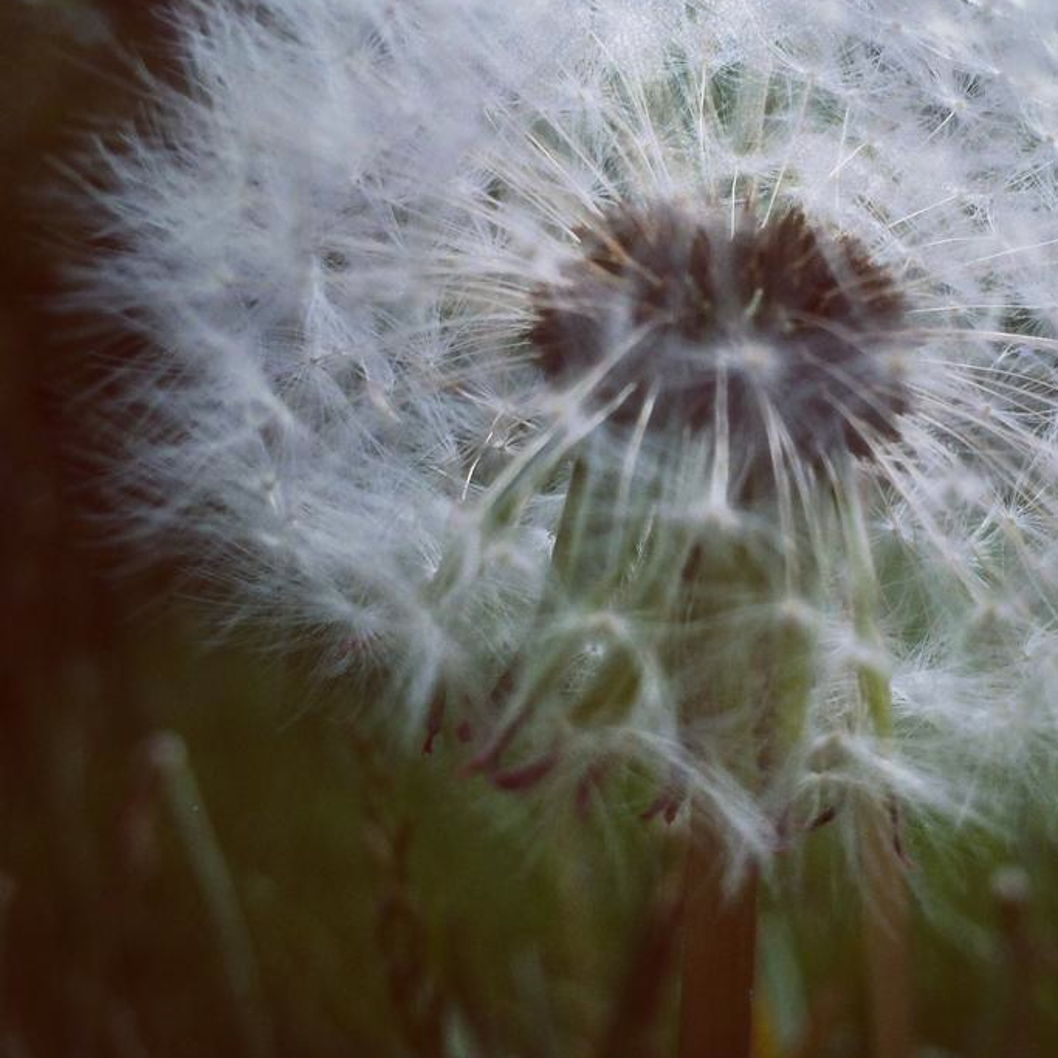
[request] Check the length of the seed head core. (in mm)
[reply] I'd say 14 mm.
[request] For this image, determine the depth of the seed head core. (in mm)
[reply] It's roughly 89 mm from the lens.
